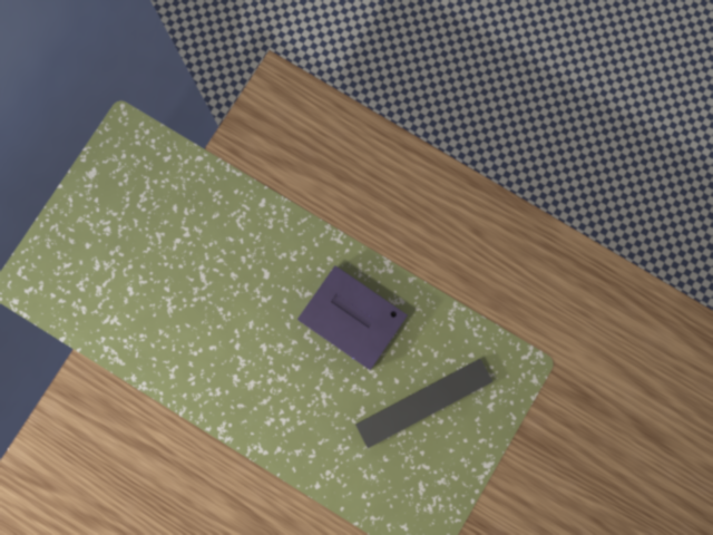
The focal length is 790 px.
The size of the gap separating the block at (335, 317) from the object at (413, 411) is 5 centimetres.
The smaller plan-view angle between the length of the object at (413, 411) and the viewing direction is 61°.
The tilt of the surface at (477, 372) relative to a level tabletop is 0°.
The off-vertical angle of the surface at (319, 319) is 90°.
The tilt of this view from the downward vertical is 8°.
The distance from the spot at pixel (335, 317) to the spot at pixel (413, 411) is 15 centimetres.
